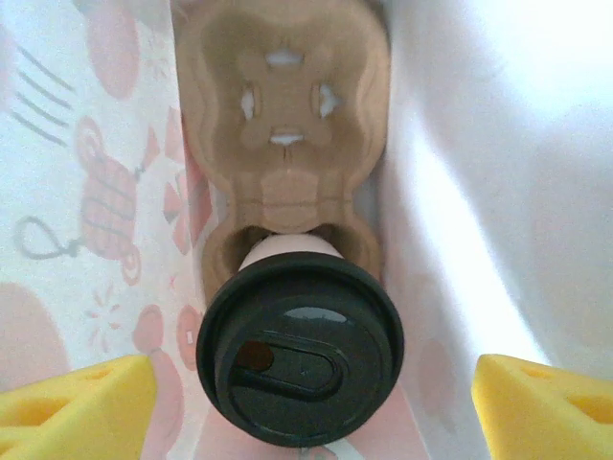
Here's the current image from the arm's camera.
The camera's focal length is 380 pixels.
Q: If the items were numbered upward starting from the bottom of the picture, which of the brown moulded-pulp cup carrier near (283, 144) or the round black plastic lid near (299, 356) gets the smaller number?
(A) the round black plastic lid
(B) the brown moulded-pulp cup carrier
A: (A)
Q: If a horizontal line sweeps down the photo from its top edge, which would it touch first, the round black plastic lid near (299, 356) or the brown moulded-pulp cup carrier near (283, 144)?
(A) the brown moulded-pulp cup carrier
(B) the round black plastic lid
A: (A)
